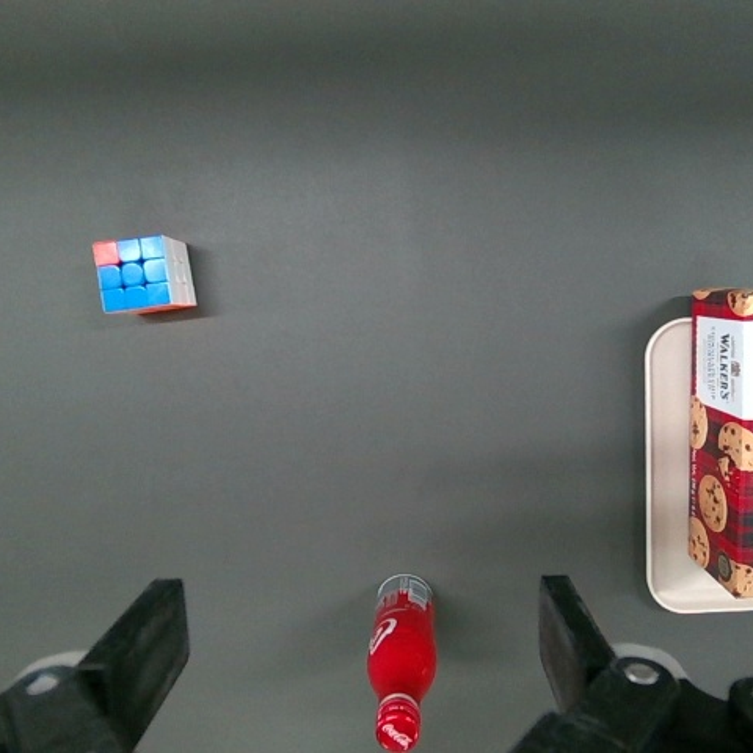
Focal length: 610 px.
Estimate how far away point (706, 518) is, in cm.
51.1
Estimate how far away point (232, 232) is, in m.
0.52
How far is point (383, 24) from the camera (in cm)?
50.3
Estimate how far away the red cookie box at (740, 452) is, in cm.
47.2
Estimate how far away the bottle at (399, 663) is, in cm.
42.2
